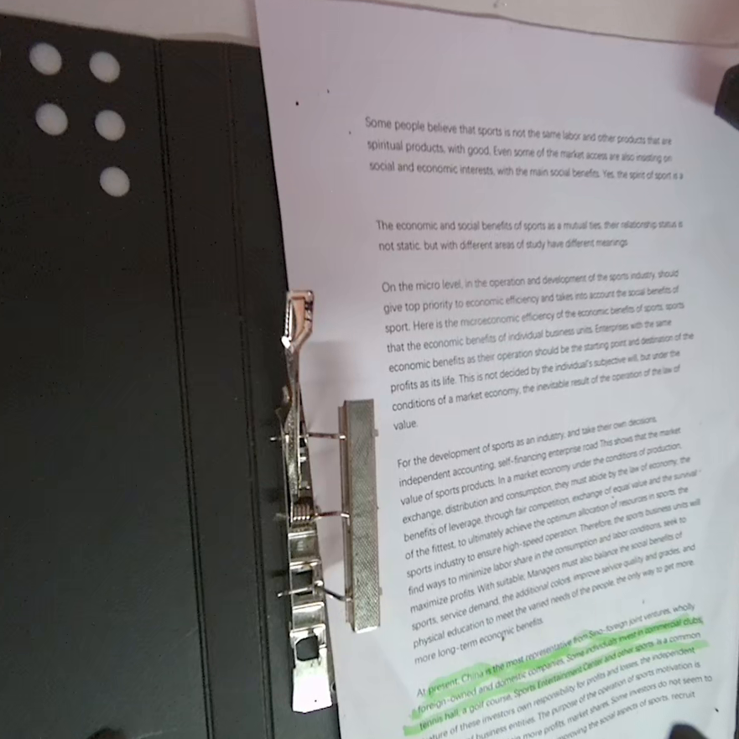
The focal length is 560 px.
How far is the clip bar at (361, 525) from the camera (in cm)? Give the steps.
True span ≈ 6.9 cm
Endpoints: (358, 400), (364, 631)
Apparent span = √((364 − 358)² + (631 − 400)²) = 231 px
Distance = focal length × true span ÷ apparent span = 560 × 6.9 ÷ 231 = 16.7 cm
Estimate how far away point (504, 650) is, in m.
0.229
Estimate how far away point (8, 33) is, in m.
0.155
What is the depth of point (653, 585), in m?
0.255
